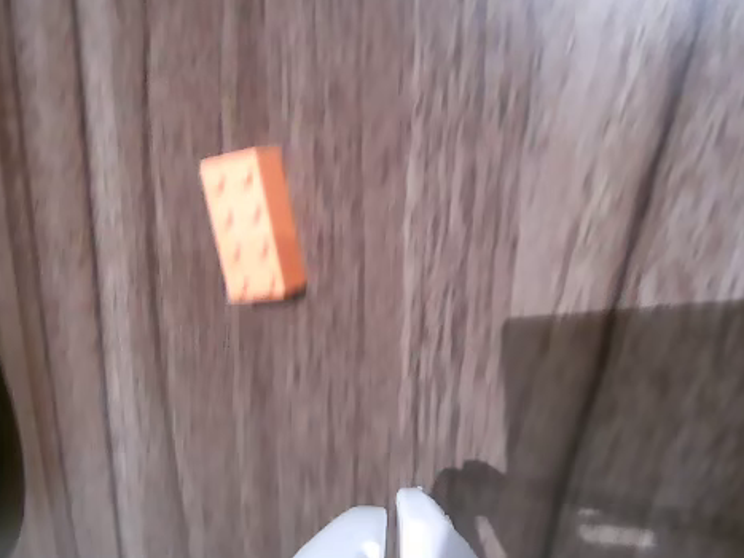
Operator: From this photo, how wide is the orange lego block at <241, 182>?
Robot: The physical width of the orange lego block at <241, 182> comes out to 2.0 centimetres.
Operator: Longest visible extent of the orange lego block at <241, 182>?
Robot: Taking its longest dimension, the orange lego block at <241, 182> measures about 3.6 centimetres.
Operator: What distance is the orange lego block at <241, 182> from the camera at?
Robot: Measured from the camera, the orange lego block at <241, 182> is 13.1 centimetres away.
